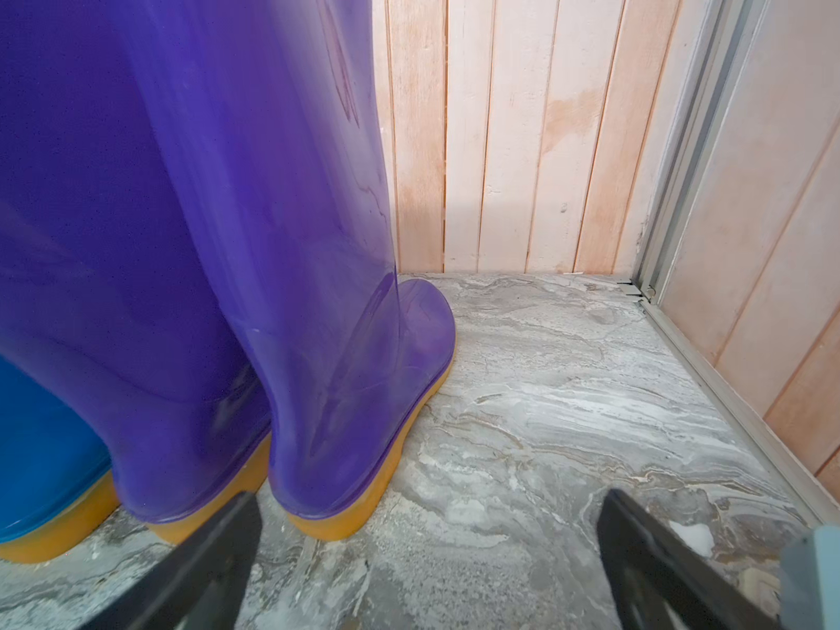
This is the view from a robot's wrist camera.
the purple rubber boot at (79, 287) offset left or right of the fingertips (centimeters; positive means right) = -13.5
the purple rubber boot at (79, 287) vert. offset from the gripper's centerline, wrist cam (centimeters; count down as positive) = -3.5
